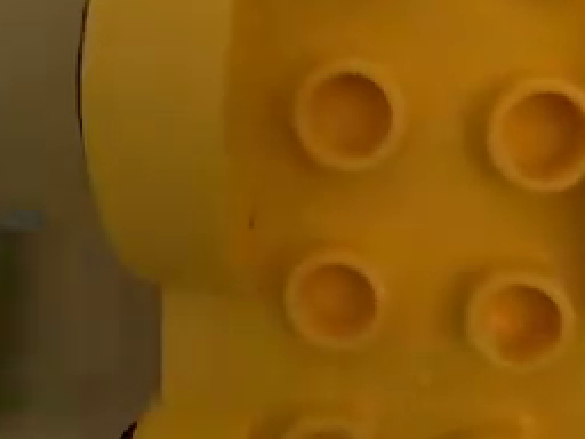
distance from camera to the spot at pixel (332, 209)? Measure in centimeters. Roughly is fine. Return JSON. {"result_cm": 7}
distance from camera to the spot at pixel (69, 42)? Measure in centimeters. Roughly is fine. Return JSON. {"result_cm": 11}
distance from camera to the spot at pixel (327, 396)? Measure in centimeters. Roughly is fine. Return JSON. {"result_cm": 8}
distance from camera to the spot at pixel (549, 380)? Measure in centimeters. Roughly is fine. Return JSON. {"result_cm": 7}
distance from camera to the spot at pixel (433, 337)? Measure in centimeters. Roughly is fine. Return JSON. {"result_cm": 7}
distance from camera to the spot at pixel (53, 307)? Measure in centimeters. Roughly is fine. Return JSON. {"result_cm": 11}
How far off is the spot at pixel (524, 145) from whoever took this picture? Measure in centimeters. Roughly is fine. Return JSON. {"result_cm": 7}
